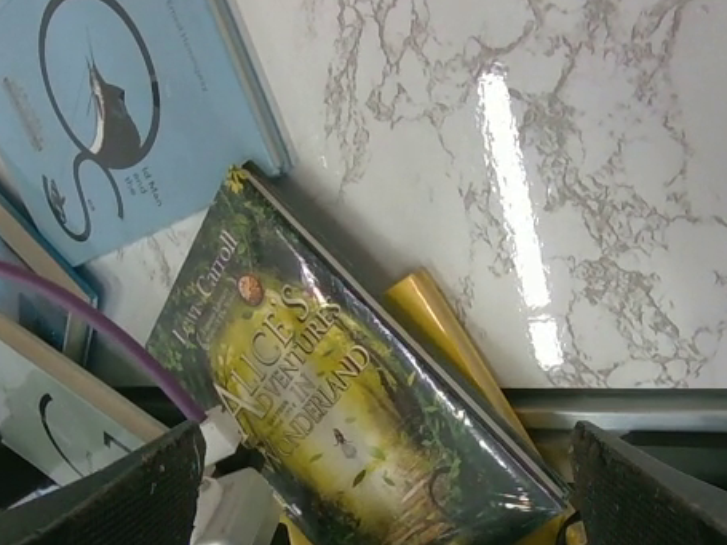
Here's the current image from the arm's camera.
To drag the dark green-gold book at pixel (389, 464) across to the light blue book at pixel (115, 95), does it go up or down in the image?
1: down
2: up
2: up
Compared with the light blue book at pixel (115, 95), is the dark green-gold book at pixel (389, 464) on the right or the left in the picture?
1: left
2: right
2: right
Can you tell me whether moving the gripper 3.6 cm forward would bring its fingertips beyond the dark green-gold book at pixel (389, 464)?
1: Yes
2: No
2: No
